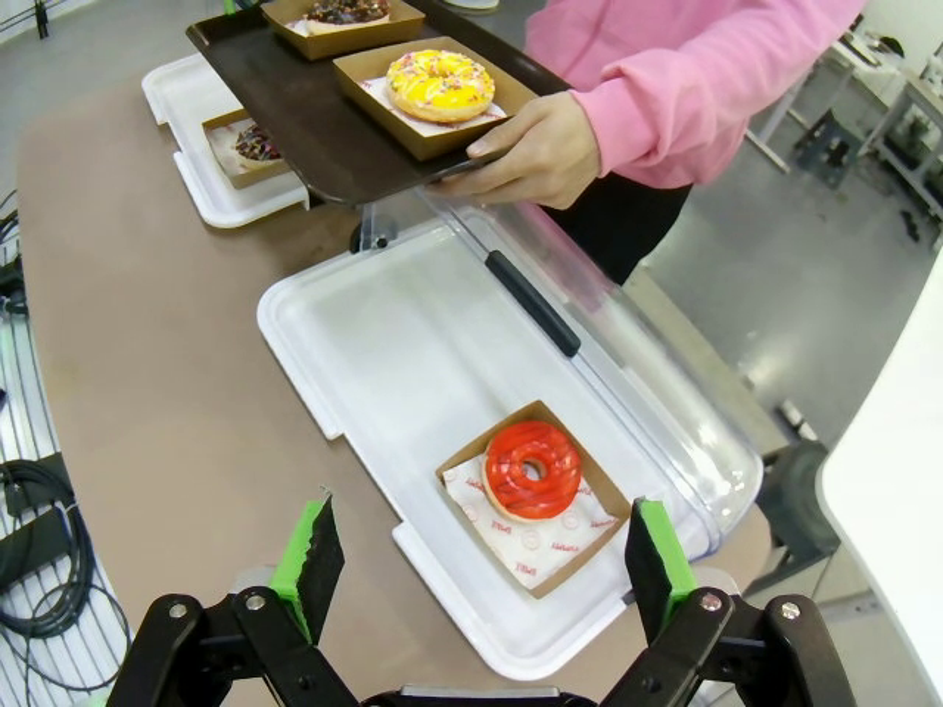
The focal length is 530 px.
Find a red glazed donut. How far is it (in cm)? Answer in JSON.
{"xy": [532, 442], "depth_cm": 48.0}
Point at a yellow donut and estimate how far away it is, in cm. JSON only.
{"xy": [439, 87], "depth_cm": 38.2}
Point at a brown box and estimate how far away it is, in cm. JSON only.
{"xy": [610, 497], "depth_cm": 48.4}
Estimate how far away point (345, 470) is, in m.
0.476
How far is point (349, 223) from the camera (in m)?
0.621
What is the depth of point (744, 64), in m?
0.408
